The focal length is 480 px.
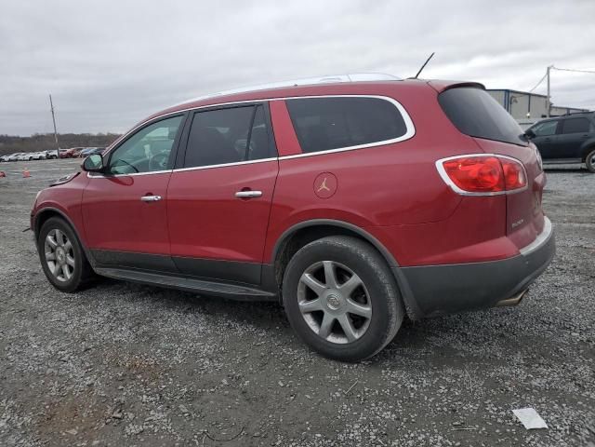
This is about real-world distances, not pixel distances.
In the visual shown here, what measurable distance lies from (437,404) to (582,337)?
135 cm

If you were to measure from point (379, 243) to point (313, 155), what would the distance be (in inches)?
28.0

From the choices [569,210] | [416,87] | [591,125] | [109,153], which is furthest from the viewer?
[591,125]

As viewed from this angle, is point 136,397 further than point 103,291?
No

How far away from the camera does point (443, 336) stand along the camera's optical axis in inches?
131

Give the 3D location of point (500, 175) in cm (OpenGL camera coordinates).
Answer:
(111, 26, -261)

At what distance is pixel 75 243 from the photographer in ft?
14.8

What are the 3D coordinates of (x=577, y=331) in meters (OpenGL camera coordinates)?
(1.94, -0.74, -3.31)

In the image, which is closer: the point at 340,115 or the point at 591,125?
the point at 340,115

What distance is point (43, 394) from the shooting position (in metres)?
2.84

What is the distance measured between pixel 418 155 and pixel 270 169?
100 centimetres

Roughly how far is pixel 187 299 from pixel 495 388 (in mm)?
2698

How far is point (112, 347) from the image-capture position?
3414 mm

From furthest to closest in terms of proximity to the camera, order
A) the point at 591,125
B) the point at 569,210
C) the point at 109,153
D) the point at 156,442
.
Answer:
the point at 591,125
the point at 569,210
the point at 109,153
the point at 156,442

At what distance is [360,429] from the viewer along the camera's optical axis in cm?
239

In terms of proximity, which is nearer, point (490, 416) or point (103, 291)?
point (490, 416)

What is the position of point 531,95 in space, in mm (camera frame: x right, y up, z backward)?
(20205, 11046, -41406)

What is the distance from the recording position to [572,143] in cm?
1303

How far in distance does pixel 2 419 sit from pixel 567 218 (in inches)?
290

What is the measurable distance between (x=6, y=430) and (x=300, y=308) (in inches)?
68.4

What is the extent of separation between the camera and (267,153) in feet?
10.6

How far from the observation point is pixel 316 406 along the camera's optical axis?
2605 mm

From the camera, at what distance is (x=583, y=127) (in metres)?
12.9
